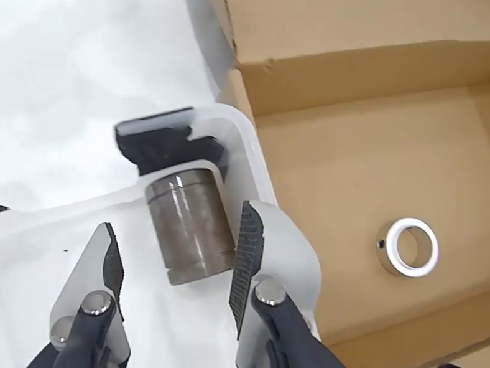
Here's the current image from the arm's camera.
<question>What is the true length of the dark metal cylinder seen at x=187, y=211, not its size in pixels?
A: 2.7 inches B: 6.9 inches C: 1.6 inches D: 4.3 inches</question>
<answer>A</answer>
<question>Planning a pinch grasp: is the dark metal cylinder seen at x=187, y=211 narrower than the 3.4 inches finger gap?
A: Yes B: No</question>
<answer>A</answer>
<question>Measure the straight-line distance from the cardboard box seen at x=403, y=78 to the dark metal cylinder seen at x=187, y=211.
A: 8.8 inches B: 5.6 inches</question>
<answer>A</answer>
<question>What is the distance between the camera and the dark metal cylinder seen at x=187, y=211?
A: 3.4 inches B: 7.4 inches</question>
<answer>B</answer>
